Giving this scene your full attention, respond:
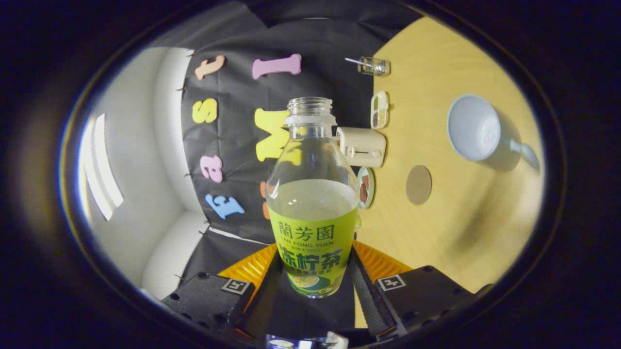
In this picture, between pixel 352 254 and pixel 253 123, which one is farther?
pixel 253 123

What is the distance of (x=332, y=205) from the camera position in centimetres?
8.3

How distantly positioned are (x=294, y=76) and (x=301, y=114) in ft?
2.64

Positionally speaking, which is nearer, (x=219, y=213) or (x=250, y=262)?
(x=250, y=262)

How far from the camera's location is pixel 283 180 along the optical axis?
0.283ft

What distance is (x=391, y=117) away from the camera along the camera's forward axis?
19.85 inches

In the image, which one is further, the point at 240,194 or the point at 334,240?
the point at 240,194

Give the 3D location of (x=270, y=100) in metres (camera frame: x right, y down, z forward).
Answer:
(-0.245, -0.488, 0.736)

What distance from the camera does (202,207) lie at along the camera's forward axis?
48.11 inches

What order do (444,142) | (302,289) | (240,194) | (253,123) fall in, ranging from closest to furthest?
1. (302,289)
2. (444,142)
3. (253,123)
4. (240,194)

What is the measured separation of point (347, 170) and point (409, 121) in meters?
0.41

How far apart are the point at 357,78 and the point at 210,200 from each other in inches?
58.82

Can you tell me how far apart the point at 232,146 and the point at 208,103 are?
43.3cm

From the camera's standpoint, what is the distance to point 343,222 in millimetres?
87

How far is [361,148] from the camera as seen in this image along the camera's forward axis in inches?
19.36

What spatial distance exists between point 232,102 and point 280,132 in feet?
1.32

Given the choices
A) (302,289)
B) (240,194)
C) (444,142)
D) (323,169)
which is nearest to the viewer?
(323,169)

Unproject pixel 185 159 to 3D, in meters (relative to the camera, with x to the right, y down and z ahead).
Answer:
(-1.141, -0.188, 1.002)

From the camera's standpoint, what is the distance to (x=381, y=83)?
1.795 feet

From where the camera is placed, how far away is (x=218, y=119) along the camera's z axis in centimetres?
81.7

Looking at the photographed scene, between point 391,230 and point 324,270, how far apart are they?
1.391 ft

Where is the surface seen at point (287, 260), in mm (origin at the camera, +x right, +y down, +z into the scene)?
(-20, 69, 98)

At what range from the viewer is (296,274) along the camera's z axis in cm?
10.0
